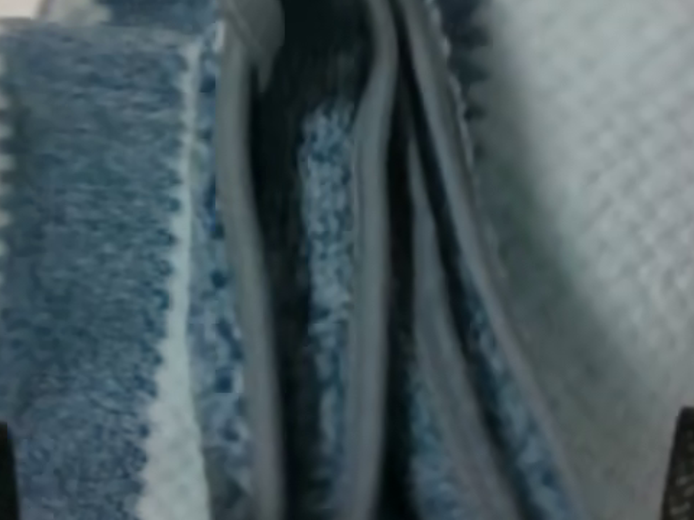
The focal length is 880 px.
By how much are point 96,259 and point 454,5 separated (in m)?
0.113

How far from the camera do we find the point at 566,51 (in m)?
0.184

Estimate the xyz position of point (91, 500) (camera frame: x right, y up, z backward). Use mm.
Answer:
(-69, -65, -238)

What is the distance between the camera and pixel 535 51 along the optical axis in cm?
18.5

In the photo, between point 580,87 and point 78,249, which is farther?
point 78,249

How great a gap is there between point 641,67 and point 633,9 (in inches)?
0.88

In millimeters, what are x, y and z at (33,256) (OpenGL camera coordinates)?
(-83, 1, -232)

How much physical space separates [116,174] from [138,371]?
0.053 meters

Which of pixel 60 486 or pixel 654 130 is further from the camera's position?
pixel 60 486

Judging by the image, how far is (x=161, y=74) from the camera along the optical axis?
0.227m

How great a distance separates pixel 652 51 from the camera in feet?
0.610

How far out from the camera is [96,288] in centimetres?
23.4

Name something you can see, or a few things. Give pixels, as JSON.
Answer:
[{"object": "towel", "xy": [323, 240]}]

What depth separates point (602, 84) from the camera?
184 mm

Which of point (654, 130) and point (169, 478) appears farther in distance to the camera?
point (169, 478)

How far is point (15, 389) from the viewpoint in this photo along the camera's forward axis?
0.234 metres

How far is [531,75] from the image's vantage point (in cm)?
18.5
